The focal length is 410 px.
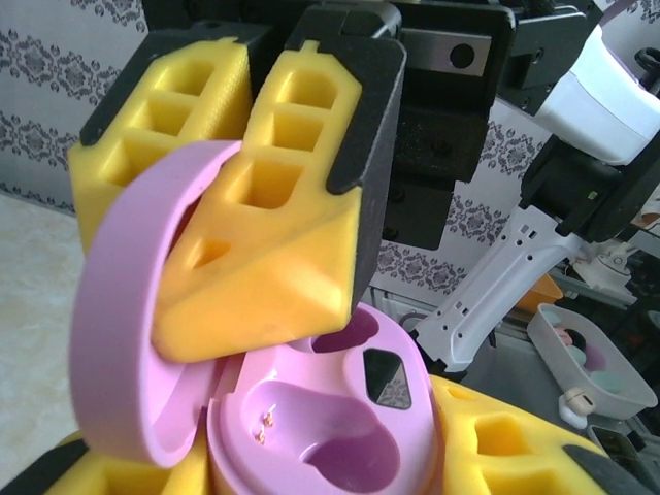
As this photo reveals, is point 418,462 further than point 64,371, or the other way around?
point 64,371

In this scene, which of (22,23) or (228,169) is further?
(22,23)

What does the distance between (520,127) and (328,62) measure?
26.81 inches

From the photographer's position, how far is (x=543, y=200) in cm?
39.4

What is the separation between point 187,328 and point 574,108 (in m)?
0.294

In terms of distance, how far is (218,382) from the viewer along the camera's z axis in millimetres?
71

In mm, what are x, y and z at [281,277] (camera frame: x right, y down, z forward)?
(-7, 4, 66)

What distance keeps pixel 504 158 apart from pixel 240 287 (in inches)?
28.35

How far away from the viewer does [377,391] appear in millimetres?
71

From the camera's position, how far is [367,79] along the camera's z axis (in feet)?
0.256

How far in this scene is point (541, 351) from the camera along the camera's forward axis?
815 mm

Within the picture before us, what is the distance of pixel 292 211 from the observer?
0.066 m

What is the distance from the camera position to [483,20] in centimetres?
9.9

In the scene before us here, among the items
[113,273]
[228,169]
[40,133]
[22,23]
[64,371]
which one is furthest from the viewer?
[40,133]

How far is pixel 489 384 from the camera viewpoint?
696 mm

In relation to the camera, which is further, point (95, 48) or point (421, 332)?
point (95, 48)

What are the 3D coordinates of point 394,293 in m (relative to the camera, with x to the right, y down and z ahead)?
(0.145, 0.086, 0.828)

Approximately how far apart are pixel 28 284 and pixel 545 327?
2.954 ft

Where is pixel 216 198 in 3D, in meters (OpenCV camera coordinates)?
(-0.018, -0.009, 0.068)

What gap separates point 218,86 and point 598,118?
302mm

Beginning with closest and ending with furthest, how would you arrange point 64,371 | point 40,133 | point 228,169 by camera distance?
point 228,169 < point 64,371 < point 40,133

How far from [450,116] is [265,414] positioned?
0.283 feet

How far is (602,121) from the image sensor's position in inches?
11.32
